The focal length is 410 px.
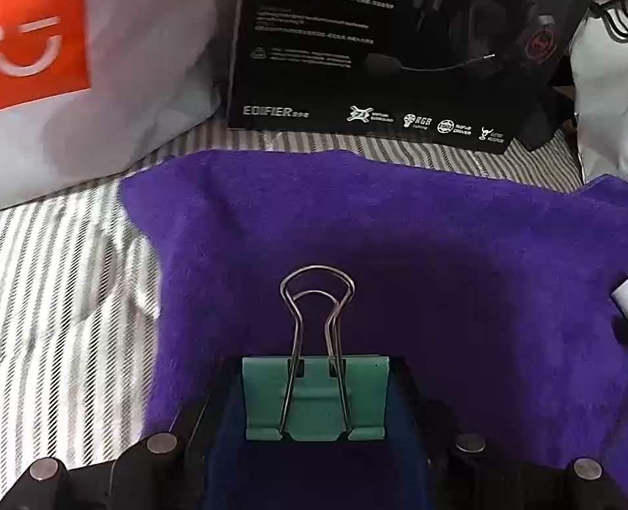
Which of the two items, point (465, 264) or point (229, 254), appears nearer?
point (229, 254)

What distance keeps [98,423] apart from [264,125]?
187mm

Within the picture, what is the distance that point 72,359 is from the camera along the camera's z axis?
0.142 m

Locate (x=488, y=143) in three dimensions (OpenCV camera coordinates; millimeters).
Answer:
(130, -84, 273)

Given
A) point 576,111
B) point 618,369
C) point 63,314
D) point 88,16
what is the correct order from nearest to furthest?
point 88,16, point 63,314, point 618,369, point 576,111

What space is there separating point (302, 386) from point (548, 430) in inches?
5.21

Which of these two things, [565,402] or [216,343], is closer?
[216,343]

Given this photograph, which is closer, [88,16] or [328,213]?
[88,16]

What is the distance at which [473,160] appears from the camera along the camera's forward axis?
0.272m

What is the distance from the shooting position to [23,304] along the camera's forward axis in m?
0.149

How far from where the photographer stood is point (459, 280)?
0.636ft

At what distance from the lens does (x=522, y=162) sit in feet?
0.952

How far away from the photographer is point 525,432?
15.3 centimetres

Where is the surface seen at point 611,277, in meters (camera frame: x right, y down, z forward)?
(0.203, 0.014, 0.221)

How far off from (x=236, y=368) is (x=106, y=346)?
0.080 m

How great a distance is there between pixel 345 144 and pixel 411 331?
0.130 meters

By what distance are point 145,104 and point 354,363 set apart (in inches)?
5.99

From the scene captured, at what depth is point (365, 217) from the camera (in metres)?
0.188

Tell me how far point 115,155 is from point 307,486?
0.173 m

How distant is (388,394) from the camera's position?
0.104 m

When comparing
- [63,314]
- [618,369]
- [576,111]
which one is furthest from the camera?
[576,111]

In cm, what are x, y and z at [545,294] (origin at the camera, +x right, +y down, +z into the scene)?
(13.1, 2.2, 20.2)

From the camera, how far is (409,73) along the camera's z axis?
21.9cm
